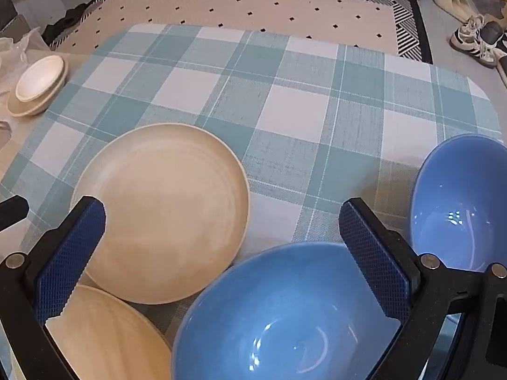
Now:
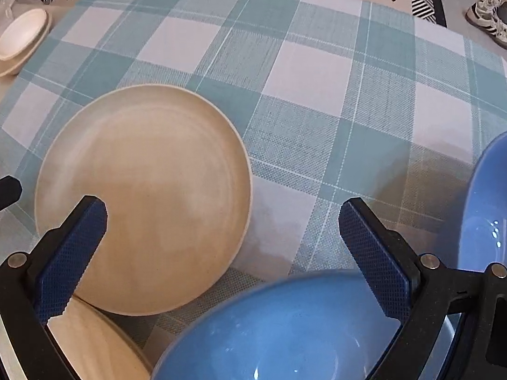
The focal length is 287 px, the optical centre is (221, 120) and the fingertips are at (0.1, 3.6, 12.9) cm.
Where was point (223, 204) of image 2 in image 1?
[225, 215]
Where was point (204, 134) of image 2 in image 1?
[210, 162]
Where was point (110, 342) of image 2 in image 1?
[137, 330]
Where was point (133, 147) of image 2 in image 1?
[152, 174]
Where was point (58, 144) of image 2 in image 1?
[87, 173]
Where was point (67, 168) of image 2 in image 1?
[95, 193]
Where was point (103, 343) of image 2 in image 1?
[131, 333]
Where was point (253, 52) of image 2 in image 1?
[248, 95]
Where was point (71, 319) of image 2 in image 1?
[98, 313]
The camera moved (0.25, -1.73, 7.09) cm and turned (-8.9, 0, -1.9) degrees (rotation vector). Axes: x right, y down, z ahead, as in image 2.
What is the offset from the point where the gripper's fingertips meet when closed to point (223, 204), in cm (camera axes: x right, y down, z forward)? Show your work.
Same point in image 1: (225, 215)
Lens distortion: small
With the camera's turn undone = (225, 215) rotated by (8.9, 0, 1.9) degrees = (223, 168)
Parallax in y = 168 - 204 = -36 px
Pixels from centre = 168 - 120 = 48 px
Depth = (focal length * move down - pixels from centre * move ahead) / parallax = (287 * (-1.73) - 48 * 7.09) / (-36) = (-496.51 - 340.32) / (-36) = -836.83 / (-36) = 23.2 cm
Right of the camera ~ 0.1 cm
Down from the camera ~ 7.0 cm
From the fingertips = (right, down, depth) - fingertips = (0.1, 7.0, 23.2) - (0.1, 3.6, 12.9) = (0.0, 3.4, 10.3) cm
Between the fingers? no
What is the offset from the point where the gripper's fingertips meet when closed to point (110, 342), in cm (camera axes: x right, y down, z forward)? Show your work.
Same point in image 1: (137, 330)
Lens distortion: too large to triangulate
Depth by eye ~ 16.6 cm
Right of the camera ~ -9.0 cm
Down from the camera ~ 17.9 cm
From the fingertips = (right, down, depth) - fingertips = (-9.0, 17.9, 16.6) - (0.1, 3.6, 12.9) = (-9.1, 14.3, 3.7) cm
Between the fingers? no
